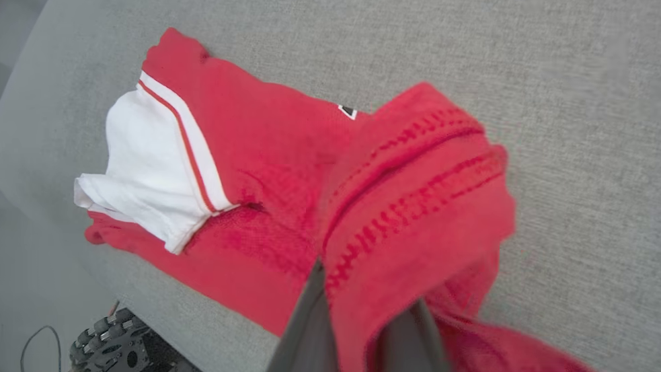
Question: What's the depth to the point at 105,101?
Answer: About 339mm.

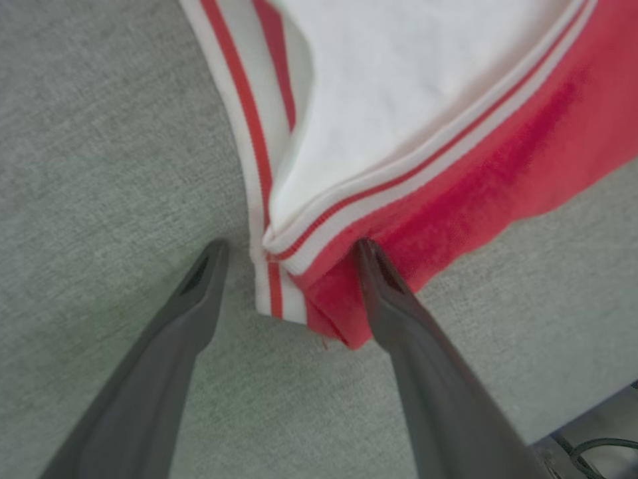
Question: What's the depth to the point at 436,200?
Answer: About 103mm.

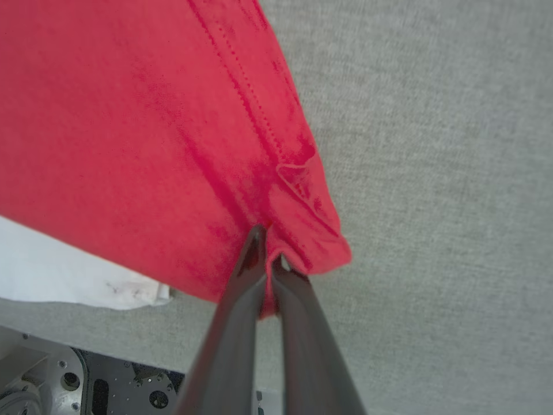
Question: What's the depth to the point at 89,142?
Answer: About 111mm.

